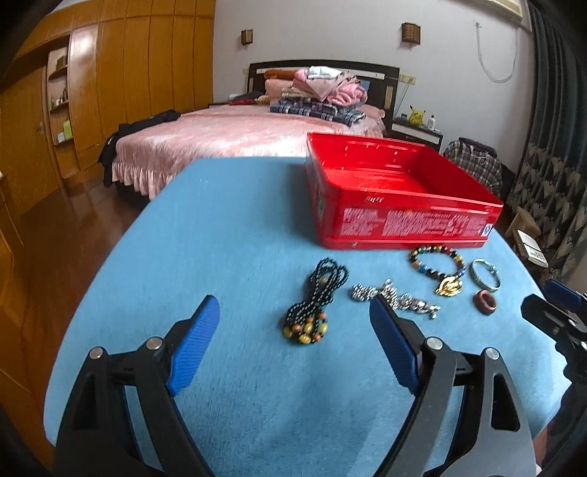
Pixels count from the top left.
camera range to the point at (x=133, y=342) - 127 millimeters
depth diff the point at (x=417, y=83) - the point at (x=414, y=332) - 1512 millimeters
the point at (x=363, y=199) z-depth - 185 millimeters
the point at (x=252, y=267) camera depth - 199 millimeters
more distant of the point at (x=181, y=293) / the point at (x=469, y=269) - The point at (x=469, y=269)
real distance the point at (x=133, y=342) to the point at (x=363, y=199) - 222 millimeters
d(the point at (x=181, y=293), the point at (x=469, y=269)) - 298 millimeters
